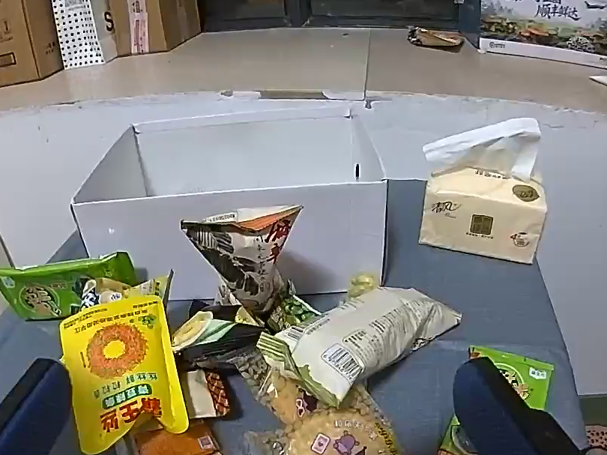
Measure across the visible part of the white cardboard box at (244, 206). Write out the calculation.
Actual size ≈ 28.3 cm
Edges: (76, 223), (386, 192)
Apparent size = √((386 - 76)² + (223 - 192)²) = 312 px
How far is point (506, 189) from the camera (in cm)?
42.7
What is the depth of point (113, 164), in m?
0.51
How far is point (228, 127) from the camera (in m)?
0.57
